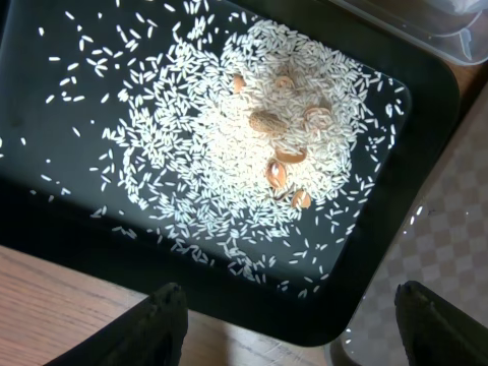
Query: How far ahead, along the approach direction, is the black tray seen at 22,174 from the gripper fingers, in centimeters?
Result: roughly 12 centimeters
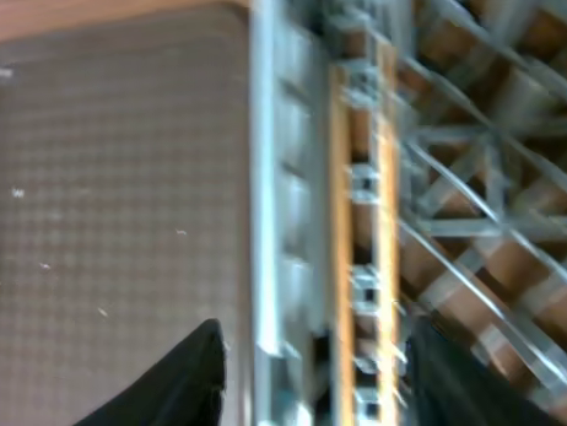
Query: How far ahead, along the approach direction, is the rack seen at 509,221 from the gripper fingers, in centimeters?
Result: roughly 13 centimeters
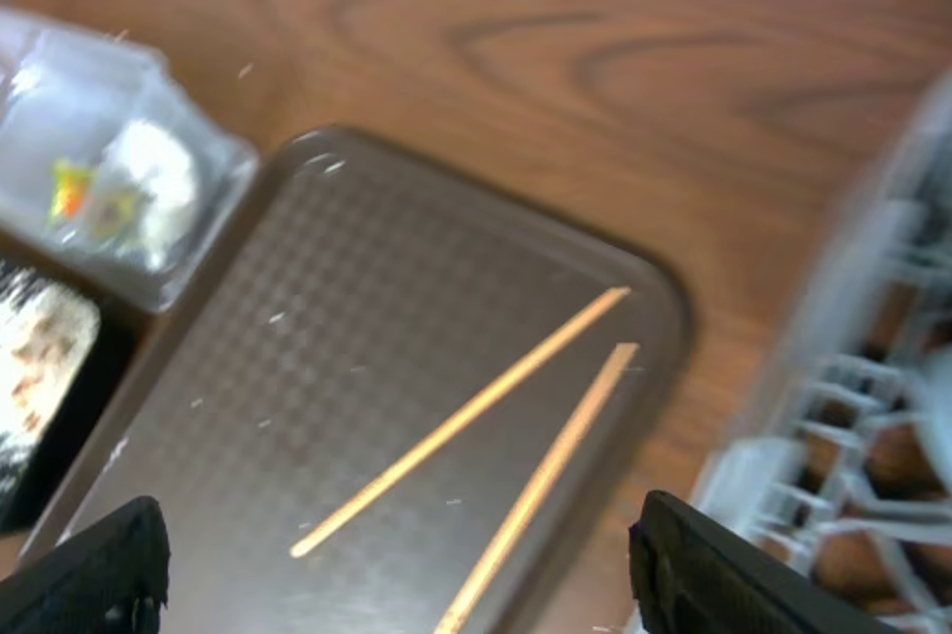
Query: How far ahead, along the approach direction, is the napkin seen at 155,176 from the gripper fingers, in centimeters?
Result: roughly 37 centimeters
